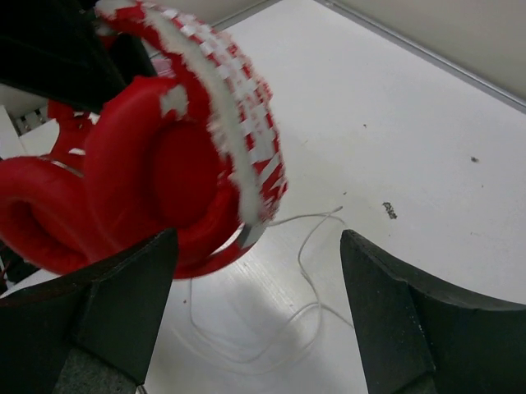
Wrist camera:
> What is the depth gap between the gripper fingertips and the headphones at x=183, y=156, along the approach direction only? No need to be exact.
27 millimeters
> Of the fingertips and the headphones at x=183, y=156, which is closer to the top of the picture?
the headphones at x=183, y=156
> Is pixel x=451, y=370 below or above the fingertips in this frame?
below
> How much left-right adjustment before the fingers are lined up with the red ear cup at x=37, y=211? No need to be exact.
121 millimeters to the left
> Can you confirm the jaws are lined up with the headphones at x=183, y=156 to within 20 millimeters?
no
